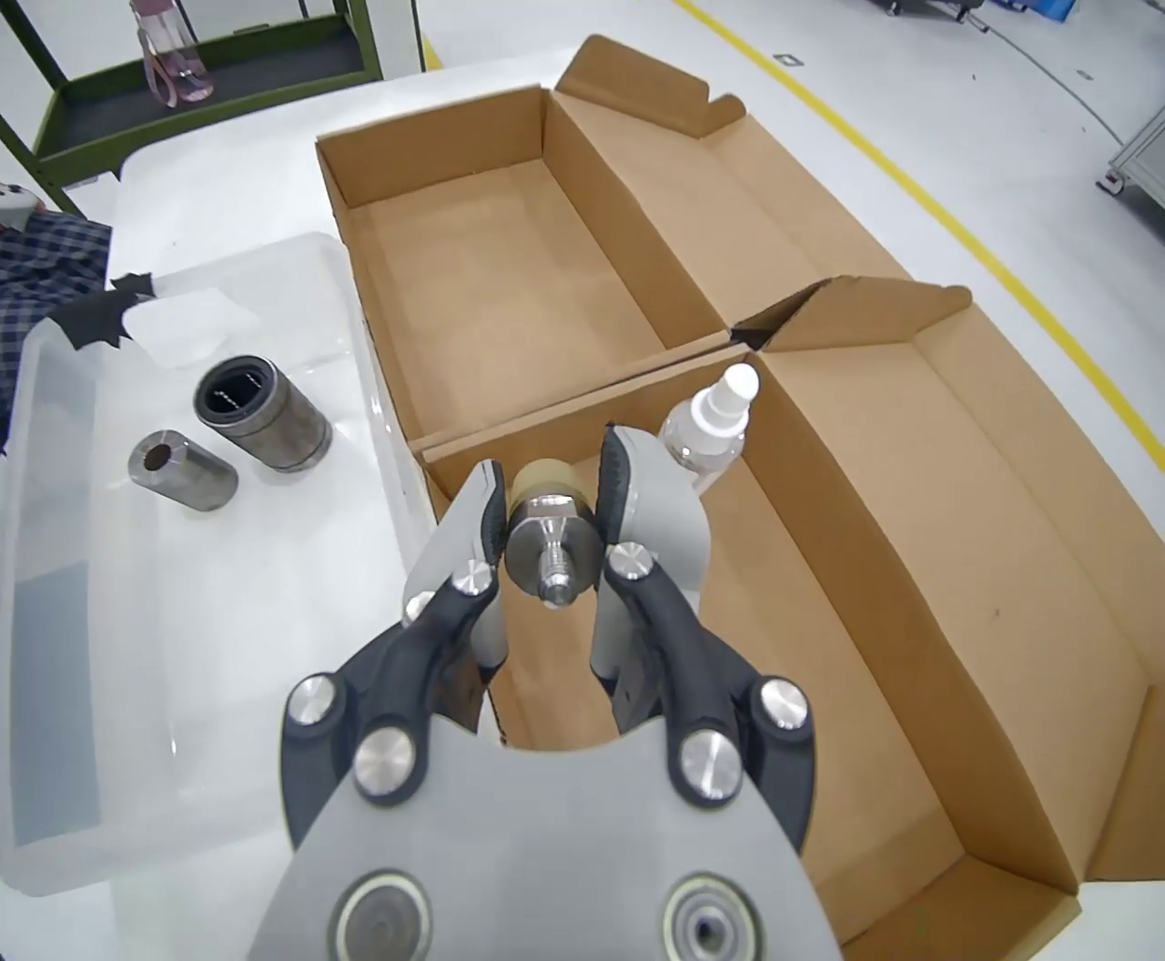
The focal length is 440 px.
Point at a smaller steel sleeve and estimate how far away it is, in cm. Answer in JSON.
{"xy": [179, 470], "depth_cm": 25.6}
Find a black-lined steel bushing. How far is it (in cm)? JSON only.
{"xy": [260, 413], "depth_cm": 24.7}
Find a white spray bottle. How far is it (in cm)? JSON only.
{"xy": [714, 421], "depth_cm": 18.7}
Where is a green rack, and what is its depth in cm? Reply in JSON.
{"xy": [273, 50], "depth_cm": 86.1}
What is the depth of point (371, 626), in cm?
26.9
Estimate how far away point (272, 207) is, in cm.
41.7
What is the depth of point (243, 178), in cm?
43.6
